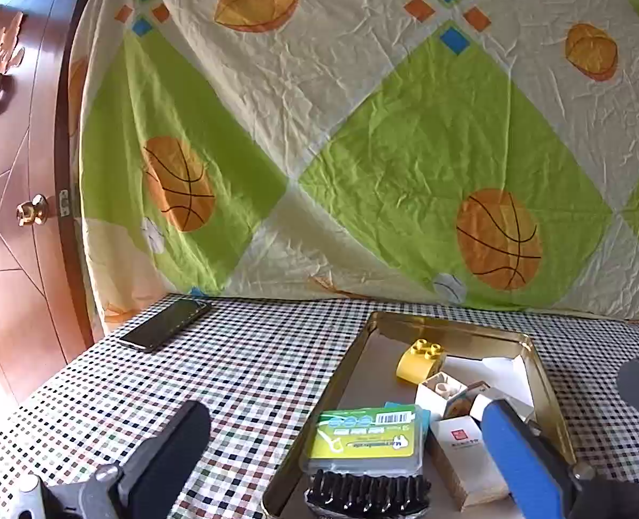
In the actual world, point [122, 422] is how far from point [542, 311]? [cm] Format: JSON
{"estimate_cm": 63.3}
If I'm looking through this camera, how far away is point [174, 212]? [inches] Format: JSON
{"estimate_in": 19.6}
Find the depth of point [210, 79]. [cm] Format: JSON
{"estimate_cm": 45.4}
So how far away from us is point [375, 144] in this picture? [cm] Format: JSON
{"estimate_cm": 44.2}
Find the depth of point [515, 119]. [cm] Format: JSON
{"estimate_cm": 39.5}
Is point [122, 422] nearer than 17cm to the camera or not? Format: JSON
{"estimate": false}
